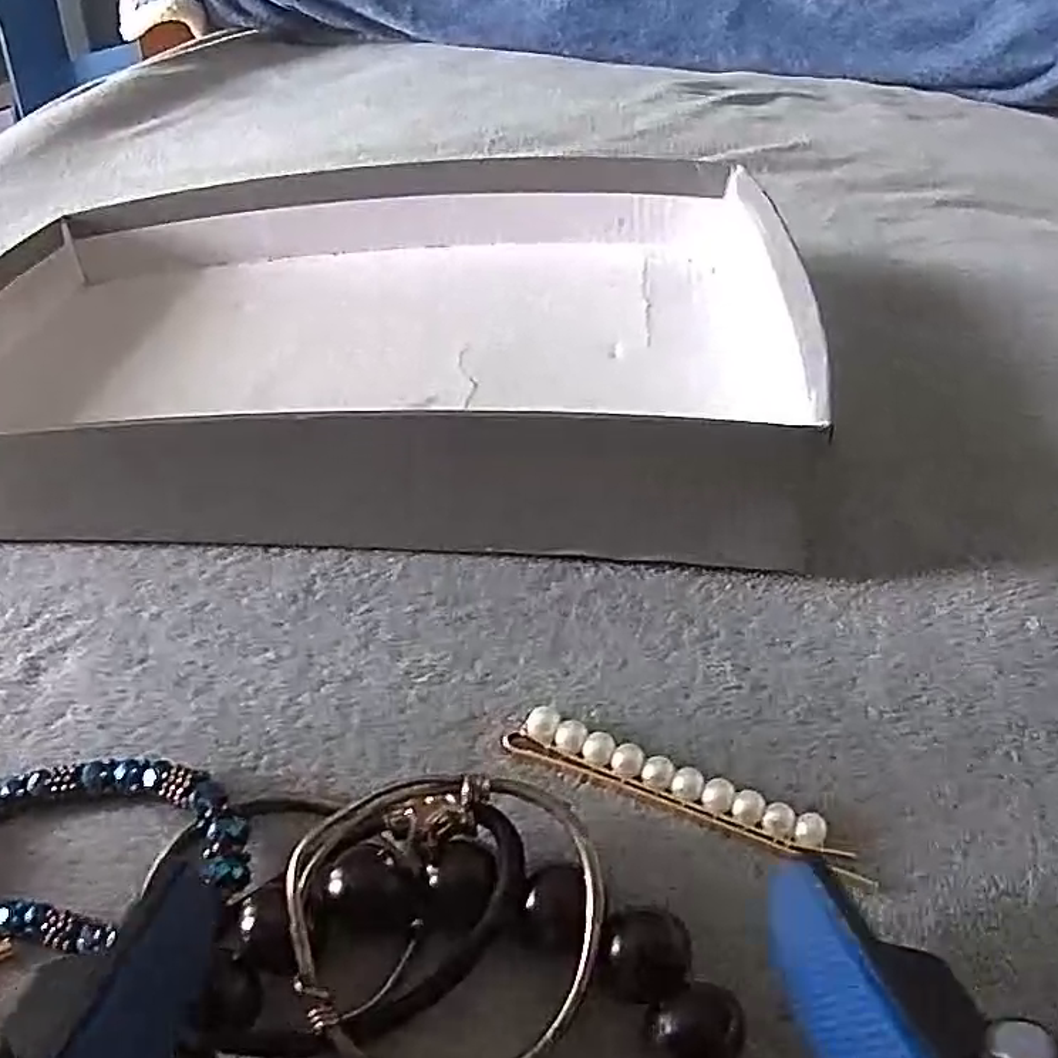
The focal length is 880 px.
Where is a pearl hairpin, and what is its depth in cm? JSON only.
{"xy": [553, 738], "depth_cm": 15.3}
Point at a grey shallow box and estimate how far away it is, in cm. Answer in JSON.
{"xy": [482, 354], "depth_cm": 25.4}
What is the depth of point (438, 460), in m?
0.172
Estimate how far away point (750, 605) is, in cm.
17.7
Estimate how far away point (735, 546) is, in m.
0.177
